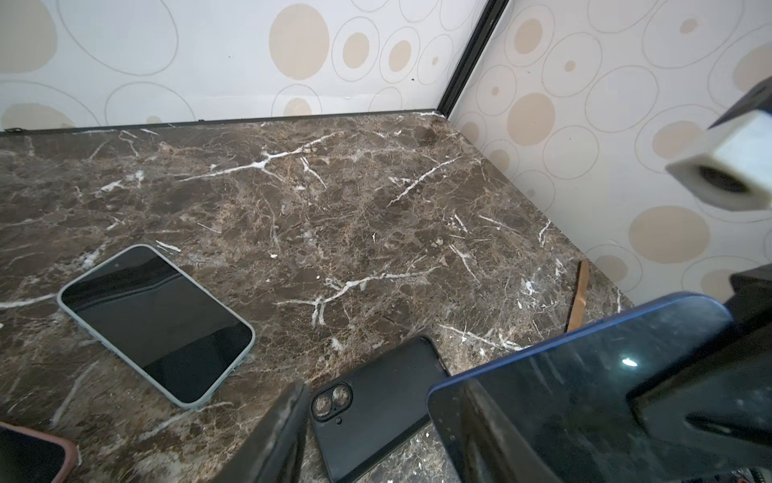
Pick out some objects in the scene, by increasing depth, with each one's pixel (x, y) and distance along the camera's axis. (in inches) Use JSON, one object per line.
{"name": "black smartphone", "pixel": [146, 310], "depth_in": 9.4}
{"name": "black smartphone", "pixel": [358, 418], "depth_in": 9.9}
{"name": "brown wooden stick", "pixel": [577, 312], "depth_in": 17.0}

